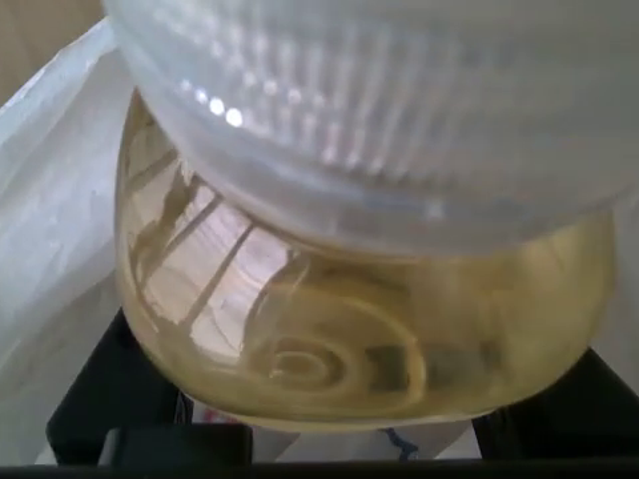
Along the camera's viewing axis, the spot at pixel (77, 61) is 14.2 centimeters out.
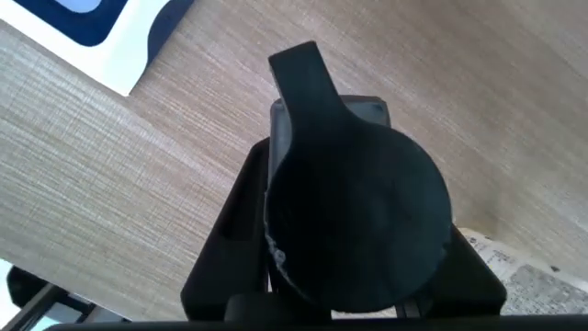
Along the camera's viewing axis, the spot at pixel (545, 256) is 25.7 centimeters out.
